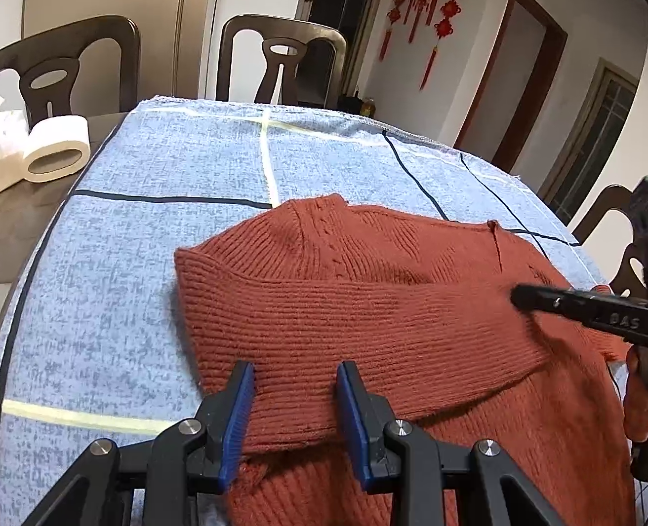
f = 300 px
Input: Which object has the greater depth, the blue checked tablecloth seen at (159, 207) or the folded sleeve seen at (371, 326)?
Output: the blue checked tablecloth
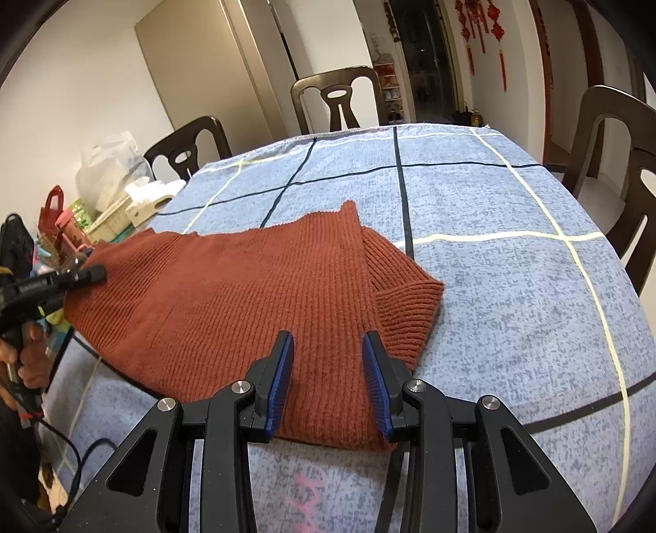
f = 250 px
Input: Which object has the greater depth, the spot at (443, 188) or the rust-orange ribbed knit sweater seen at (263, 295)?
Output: the spot at (443, 188)
